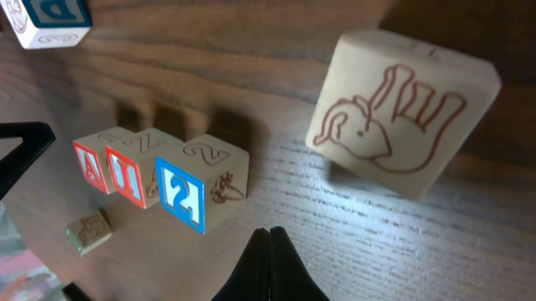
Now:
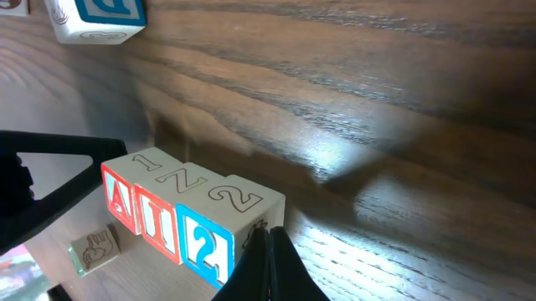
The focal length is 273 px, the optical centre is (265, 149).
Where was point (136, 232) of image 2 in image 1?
[107, 191]
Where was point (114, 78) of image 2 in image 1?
[78, 75]
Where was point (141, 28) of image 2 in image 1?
[88, 28]
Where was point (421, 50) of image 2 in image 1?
[253, 14]
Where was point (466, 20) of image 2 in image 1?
out of view
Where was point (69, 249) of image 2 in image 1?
[67, 232]
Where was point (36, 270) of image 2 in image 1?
[52, 280]
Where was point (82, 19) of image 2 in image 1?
[36, 26]
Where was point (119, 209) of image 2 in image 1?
[92, 177]
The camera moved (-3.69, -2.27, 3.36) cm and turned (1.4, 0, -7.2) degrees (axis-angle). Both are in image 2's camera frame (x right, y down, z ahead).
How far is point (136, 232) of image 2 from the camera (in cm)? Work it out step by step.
In image 1: (107, 191)
Lens distortion: small
Corrected for the turn = (107, 191) rotated by (-1.4, 0, 7.2) degrees = (102, 178)
Disparity in y = 178 − 232 = -54 px
Pixels from centre = 178 − 149 = 29 px
Depth = (focal length × move down − pixels from centre × move ahead) / disparity = (273 × (-2.27) − 29 × 3.36) / (-54) = (-619.71 − 97.44) / (-54) = -717.15 / (-54) = 13.3 cm
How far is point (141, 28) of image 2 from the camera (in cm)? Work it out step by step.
In image 1: (88, 28)
Lens distortion: small
Corrected for the turn = (88, 28) rotated by (-1.4, 0, 7.2) degrees = (106, 15)
Disparity in x = 106 − 141 = -35 px
Pixels from centre = 106 − 265 = -159 px
Depth = (focal length × move right − pixels from centre × move ahead) / disparity = (273 × (-3.69) − (-159) × 3.36) / (-35) = (-1007.37 − (-534.24)) / (-35) = -473.13 / (-35) = 13.5 cm
